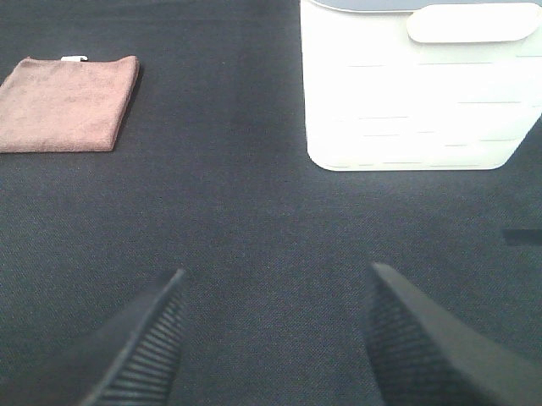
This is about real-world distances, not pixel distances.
### Report the point-to-point distance between point 338,288 and point 207,188. No need to be exact.
Around 18cm.

### Report the point-to-point distance between point 150,261 and point 162,35. No need to be exact.
Around 40cm.

### Report the point-to-point distance between point 359,198 and point 207,189. No need to be exact.
Around 16cm.

### Okay, point 359,198 versus point 320,58: which one's closer to the camera?
Point 320,58.

### camera to point 207,189 distance pls
No need to be exact.
Around 46cm.

